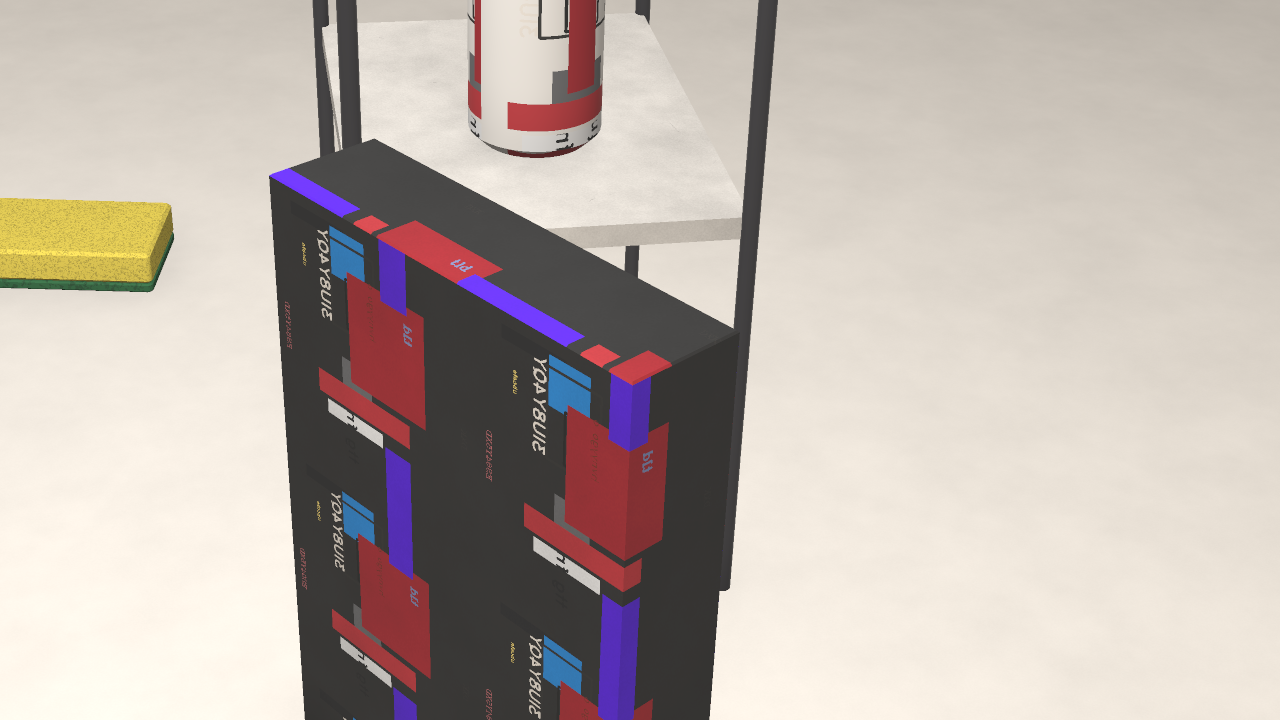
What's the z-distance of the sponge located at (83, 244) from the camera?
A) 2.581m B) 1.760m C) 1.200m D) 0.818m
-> C) 1.200m
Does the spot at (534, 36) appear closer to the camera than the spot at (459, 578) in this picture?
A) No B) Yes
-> A) No
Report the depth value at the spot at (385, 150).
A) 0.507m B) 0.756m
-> B) 0.756m
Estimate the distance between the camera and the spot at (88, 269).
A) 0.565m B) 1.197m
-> B) 1.197m
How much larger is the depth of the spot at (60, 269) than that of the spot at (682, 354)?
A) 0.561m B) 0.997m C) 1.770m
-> A) 0.561m
